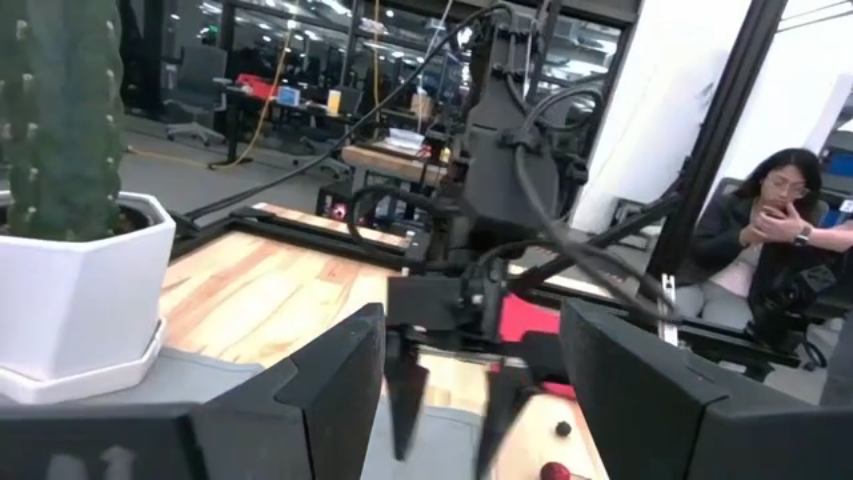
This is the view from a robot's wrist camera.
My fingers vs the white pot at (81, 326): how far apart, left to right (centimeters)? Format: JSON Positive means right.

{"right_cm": -26.8}

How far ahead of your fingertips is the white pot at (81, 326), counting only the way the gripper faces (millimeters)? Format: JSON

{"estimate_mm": 178}

